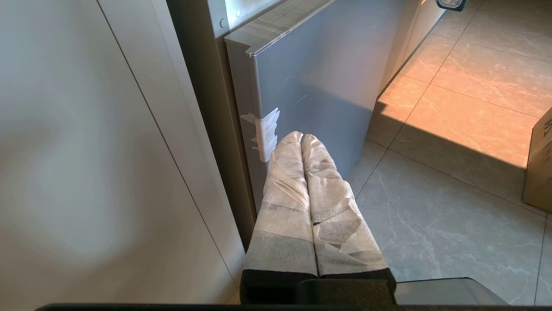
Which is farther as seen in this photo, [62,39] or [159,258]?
[159,258]

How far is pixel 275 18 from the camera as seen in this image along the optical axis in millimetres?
376

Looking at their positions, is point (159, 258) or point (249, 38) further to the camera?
point (159, 258)

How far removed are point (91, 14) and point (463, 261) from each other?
114.6cm

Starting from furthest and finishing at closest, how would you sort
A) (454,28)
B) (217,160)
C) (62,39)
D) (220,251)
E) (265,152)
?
(454,28)
(220,251)
(217,160)
(265,152)
(62,39)

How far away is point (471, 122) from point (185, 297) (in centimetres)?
140.9

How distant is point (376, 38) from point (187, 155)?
1.726ft

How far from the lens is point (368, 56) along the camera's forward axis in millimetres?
679

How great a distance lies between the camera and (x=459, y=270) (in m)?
0.913

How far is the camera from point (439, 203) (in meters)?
1.065

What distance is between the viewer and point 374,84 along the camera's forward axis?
2.772ft

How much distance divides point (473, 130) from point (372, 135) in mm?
464

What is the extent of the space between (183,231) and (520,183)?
1278 mm

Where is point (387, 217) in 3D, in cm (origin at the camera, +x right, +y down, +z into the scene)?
(43.0, 21.8, 104.2)

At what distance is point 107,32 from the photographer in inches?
10.12

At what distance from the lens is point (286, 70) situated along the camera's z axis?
1.283 ft

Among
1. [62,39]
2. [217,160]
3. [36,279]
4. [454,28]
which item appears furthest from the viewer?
[454,28]

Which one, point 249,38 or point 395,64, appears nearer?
point 249,38

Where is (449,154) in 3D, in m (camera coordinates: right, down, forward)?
(0.767, -0.013, 1.208)

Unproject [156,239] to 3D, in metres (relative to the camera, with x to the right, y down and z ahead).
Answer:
(-0.183, 0.129, 0.453)

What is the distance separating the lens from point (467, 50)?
5.545 feet

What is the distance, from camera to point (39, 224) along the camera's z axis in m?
0.286

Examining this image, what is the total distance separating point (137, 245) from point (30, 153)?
0.713ft
